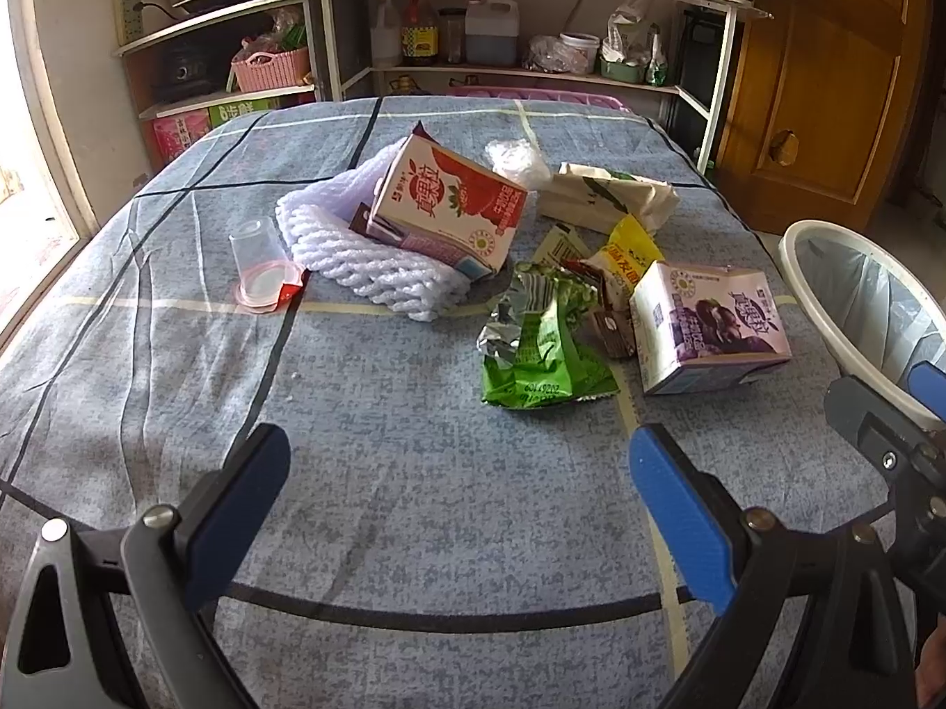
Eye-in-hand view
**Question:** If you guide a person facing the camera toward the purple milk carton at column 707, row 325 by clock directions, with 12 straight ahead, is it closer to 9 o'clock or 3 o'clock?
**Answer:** 9 o'clock

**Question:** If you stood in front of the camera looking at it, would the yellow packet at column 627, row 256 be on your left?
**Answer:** yes

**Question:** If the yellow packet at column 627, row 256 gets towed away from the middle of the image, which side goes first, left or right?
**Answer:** right

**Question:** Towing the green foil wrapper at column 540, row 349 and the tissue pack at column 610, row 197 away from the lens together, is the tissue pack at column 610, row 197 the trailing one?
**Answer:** no

